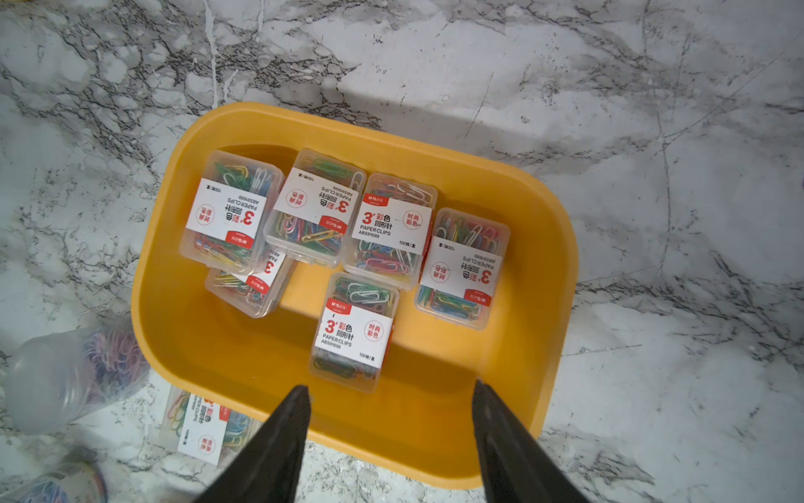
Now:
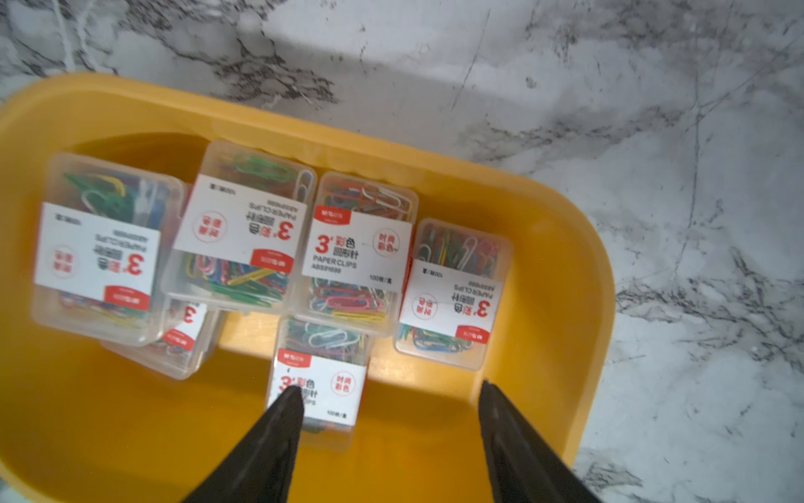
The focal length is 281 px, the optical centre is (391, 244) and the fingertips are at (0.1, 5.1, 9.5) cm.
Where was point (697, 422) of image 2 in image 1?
[703, 419]
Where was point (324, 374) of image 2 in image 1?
[360, 322]
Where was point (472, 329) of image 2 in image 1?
[477, 293]
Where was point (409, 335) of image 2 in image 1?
[428, 297]
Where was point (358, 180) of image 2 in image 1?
[395, 179]
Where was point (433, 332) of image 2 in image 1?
[446, 293]
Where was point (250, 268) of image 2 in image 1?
[317, 229]
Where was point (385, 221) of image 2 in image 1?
[413, 205]
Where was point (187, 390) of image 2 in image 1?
[253, 336]
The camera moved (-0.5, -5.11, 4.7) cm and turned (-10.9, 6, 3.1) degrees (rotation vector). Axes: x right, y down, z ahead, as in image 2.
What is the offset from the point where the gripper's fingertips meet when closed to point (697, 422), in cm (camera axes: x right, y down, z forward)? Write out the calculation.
In image 1: (703, 419)
Lens distortion: small
Without the rotation = (703, 419) rotated by (10.9, -6, -3.1) degrees = (629, 327)
Parallax in y = 327 - 422 = -95 px
Pixels from centre = 327 - 244 = 83 px
Depth = (focal length * move down - pixels from centre * move ahead) / parallax = (281 * (-5.11) - 83 * 4.7) / (-95) = (-1435.91 - 390.1) / (-95) = -1826.01 / (-95) = 19.2 cm
Right of the camera ≈ 20.9 cm
Down from the camera ≈ 11.3 cm
Offset = (right, down, depth) - fingertips = (20.9, 11.3, 19.2) - (0.1, 5.1, 9.5) = (20.8, 6.2, 9.7) cm
If I closed now, would that point be between the fingertips? no
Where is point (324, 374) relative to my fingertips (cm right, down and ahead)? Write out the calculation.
In image 1: (360, 322)
Lens distortion: small
Without the rotation = (360, 322) rotated by (10.9, -6, -3.1) degrees = (334, 270)
Parallax in y = 270 - 374 = -104 px
Pixels from centre = 270 - 244 = 26 px
Depth = (focal length * move down - pixels from centre * move ahead) / parallax = (281 * (-5.11) - 26 * 4.7) / (-104) = (-1435.91 - 122.2) / (-104) = -1558.11 / (-104) = 15.0 cm
Right of the camera ≈ -3.6 cm
Down from the camera ≈ 6.5 cm
Offset = (right, down, depth) - fingertips = (-3.6, 6.5, 15.0) - (0.1, 5.1, 9.5) = (-3.7, 1.4, 5.5) cm
If I closed now, would that point be between the fingertips? no
